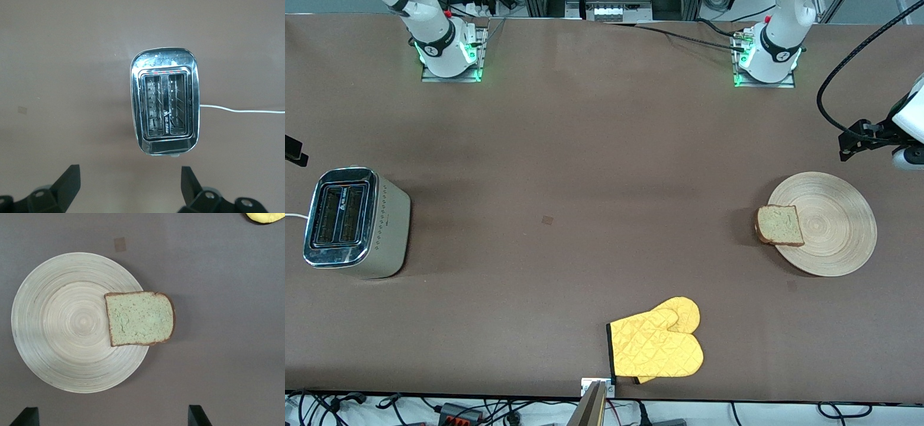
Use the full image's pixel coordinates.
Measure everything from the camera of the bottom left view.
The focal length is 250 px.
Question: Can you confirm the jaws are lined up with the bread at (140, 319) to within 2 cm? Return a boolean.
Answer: False

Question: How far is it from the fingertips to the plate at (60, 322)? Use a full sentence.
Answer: Right now, the plate at (60, 322) is 43.1 cm from the gripper tips.

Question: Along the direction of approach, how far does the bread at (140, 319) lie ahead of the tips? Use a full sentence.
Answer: Measured along the approach axis, the fingertips are short of the bread at (140, 319) by 35.6 cm.

